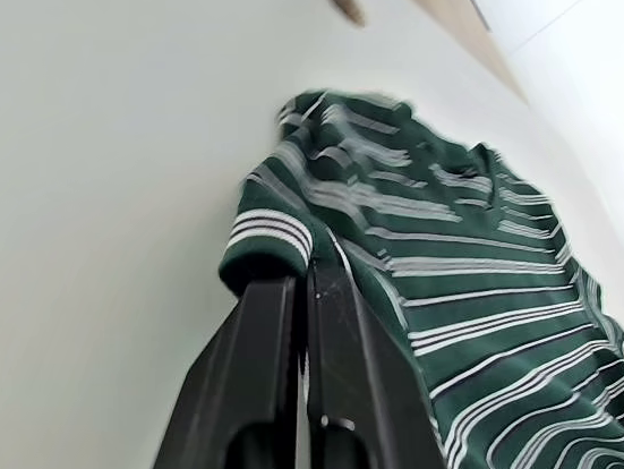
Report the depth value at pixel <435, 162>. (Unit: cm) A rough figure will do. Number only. 26
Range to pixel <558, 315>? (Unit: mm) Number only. 272
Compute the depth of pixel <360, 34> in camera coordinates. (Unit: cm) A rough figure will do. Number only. 29
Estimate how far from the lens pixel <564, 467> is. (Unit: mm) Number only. 179
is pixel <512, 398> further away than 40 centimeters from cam nope
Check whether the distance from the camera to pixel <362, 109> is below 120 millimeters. nope
